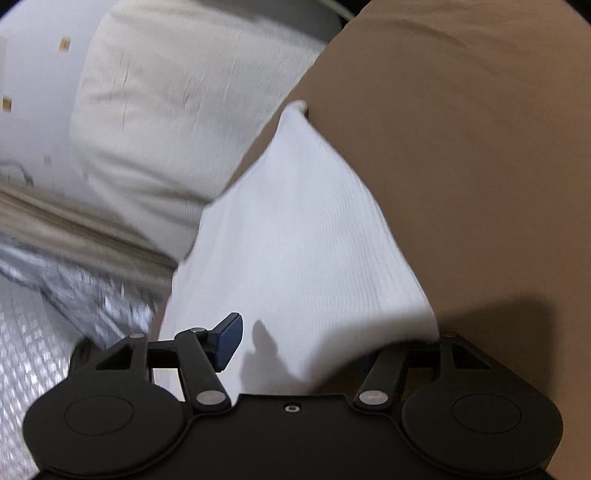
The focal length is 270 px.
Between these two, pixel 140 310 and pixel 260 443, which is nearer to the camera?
pixel 260 443

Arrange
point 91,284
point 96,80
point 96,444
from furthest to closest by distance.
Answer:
point 91,284
point 96,80
point 96,444

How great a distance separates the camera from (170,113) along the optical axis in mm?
579

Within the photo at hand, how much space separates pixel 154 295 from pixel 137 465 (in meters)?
1.317

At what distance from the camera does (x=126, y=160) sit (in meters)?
0.637

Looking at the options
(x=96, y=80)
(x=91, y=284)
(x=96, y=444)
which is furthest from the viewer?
(x=91, y=284)

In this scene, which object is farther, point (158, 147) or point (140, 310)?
point (140, 310)

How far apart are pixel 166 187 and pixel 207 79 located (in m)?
0.319

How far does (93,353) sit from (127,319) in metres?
0.253

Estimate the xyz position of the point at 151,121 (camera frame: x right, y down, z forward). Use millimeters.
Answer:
(-355, -361, 584)

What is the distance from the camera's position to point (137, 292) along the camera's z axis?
1160 mm

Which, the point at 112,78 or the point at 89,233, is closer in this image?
the point at 112,78

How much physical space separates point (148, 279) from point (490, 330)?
1.285m

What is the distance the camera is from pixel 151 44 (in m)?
0.475

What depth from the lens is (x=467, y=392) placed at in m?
0.052

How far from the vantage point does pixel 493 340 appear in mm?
83

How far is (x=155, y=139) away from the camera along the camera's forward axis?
604 mm

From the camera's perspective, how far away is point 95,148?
62.7cm

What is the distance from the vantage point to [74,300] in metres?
1.010

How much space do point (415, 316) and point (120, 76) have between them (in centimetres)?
84.0

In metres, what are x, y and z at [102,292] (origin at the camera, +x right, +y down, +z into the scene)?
(-0.876, 0.151, 1.080)

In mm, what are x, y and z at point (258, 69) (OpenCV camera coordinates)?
(-71, -444, 527)

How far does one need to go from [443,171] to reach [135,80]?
2.506 feet
